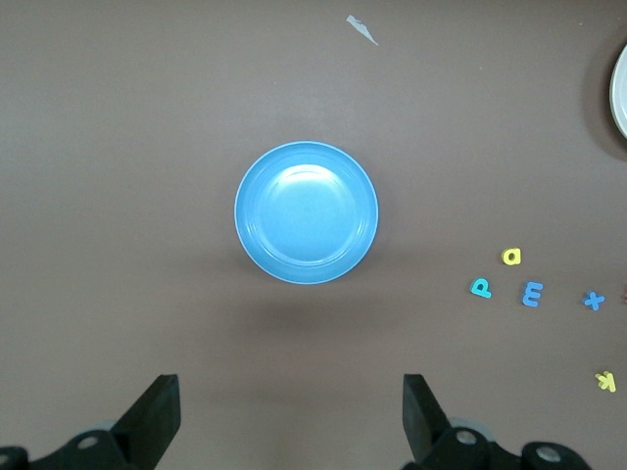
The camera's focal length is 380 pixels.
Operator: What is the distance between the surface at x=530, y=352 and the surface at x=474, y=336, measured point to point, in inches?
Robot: 3.7
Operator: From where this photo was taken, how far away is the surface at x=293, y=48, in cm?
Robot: 51.4
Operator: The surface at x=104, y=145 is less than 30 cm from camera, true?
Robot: Nope.
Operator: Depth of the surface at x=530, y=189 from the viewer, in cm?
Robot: 54.5
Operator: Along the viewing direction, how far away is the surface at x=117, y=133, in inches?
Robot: 20.8
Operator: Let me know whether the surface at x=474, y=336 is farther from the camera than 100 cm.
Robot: Nope.
